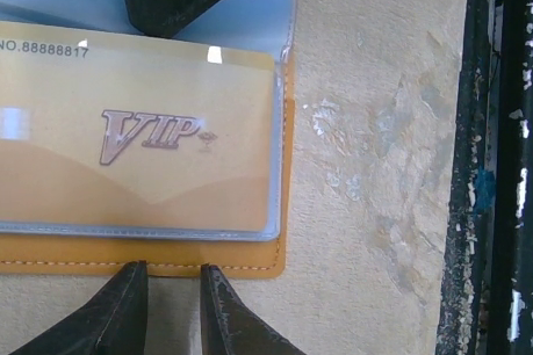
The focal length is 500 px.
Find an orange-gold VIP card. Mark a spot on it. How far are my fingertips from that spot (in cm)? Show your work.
Where the fingertips would meet: at (171, 275), depth ≈ 14.8 cm
Orange-gold VIP card: at (120, 125), depth ≈ 14.1 cm
Forward = object depth − fingertip depth = 14.1 − 14.8 = -0.7 cm
Right of the fingertips ≈ -1.4 cm
Down from the fingertips ≈ -4.3 cm
Straight-line distance = √(forward² + right² + down²) = √((-0.7)² + (-1.4)² + (-4.3)²) = 4.6 cm
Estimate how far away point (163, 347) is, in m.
0.153
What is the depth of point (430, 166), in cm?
17.9
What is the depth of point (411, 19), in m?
0.179
